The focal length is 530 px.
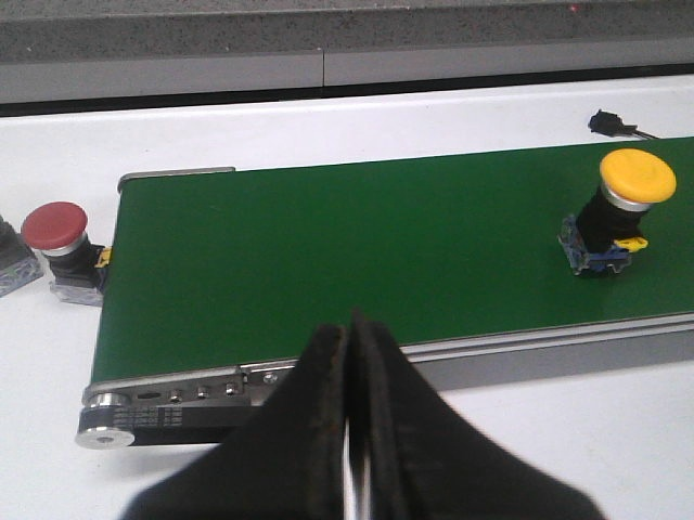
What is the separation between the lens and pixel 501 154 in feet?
1.308

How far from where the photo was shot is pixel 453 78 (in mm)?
560

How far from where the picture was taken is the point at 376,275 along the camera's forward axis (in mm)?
327

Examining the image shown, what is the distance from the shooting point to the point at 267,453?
6.7cm

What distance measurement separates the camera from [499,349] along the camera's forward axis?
1.028 feet

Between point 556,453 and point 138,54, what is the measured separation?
458mm

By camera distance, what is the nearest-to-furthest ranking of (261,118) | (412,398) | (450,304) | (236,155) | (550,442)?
(412,398) < (450,304) < (550,442) < (236,155) < (261,118)

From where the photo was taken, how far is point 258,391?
296mm

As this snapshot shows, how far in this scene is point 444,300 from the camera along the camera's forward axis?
31.7 centimetres

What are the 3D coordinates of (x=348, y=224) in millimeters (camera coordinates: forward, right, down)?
(352, 0, -7)

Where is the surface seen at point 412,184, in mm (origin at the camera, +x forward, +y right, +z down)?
(376, 46, -36)

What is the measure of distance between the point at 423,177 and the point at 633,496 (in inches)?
9.31

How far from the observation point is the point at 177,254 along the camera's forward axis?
332 millimetres

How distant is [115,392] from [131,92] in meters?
0.338

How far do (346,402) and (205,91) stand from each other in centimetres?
48.0

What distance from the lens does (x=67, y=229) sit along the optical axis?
0.332 m

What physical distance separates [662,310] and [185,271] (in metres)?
0.285

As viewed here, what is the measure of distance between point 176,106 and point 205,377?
0.336m

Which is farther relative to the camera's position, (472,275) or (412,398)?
(472,275)

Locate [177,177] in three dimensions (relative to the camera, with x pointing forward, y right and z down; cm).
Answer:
(37.2, -11.9, -4.1)

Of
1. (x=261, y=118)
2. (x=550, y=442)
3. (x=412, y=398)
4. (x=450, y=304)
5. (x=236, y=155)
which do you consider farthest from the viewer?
(x=261, y=118)

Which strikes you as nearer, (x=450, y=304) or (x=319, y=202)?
(x=450, y=304)
